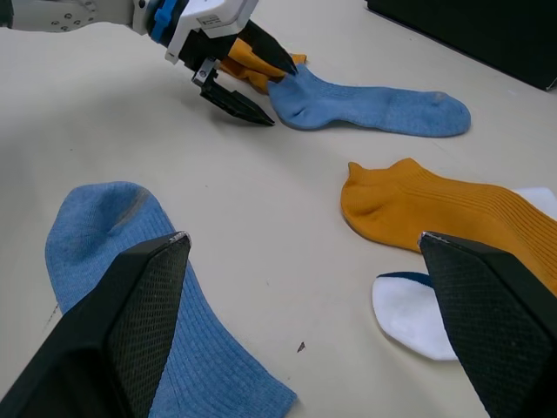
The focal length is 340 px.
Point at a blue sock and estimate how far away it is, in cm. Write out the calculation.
Pixel: (306, 102)
Endpoints: (269, 90), (466, 129)
Apparent span = √((466 − 269)² + (129 − 90)²) = 201 px
Real span ≈ 21.7 cm
Distance = focal length × real span / apparent span = 340 × 21.7 / 201 = 36.7 cm
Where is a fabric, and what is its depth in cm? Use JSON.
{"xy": [397, 202], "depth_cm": 27.3}
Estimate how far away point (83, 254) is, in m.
0.225
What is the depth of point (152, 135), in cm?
31.5
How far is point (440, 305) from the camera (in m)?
0.092
